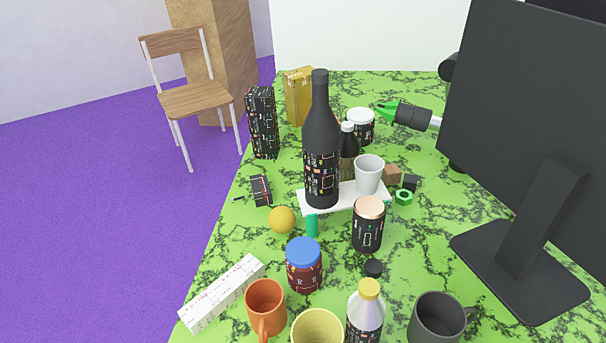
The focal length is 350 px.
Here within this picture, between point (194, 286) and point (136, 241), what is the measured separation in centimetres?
150.4

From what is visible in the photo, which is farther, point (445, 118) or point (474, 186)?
point (474, 186)

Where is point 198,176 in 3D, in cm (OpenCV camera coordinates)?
(-73.6, 3.8, 242.8)

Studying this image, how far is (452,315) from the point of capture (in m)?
0.593

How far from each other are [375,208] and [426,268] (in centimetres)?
17.3

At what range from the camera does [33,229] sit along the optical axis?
2121 millimetres

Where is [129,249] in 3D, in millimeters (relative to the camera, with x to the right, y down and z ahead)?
(-987, 442, 1968)

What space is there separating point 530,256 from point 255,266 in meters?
0.518

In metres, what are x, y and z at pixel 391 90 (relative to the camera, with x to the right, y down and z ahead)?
(0.341, -0.310, 1.322)

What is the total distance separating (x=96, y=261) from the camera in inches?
75.20

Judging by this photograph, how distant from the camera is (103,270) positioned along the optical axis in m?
1.864

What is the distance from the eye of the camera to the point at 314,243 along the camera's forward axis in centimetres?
65.8

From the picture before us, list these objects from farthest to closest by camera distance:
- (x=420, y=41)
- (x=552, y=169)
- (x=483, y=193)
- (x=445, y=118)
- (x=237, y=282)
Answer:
(x=420, y=41) > (x=483, y=193) > (x=445, y=118) > (x=237, y=282) > (x=552, y=169)

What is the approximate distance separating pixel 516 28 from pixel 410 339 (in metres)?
0.546

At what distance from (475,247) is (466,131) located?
25.1cm

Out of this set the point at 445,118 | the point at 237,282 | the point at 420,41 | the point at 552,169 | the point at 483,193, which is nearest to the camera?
the point at 552,169

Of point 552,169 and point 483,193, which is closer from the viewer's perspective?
point 552,169

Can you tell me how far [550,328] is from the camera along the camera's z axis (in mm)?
616

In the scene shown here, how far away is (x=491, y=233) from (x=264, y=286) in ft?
1.684

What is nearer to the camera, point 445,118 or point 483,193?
point 445,118

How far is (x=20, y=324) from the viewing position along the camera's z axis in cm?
165.0

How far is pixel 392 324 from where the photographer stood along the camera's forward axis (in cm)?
63.5

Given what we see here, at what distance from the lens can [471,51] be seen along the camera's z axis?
0.656 m
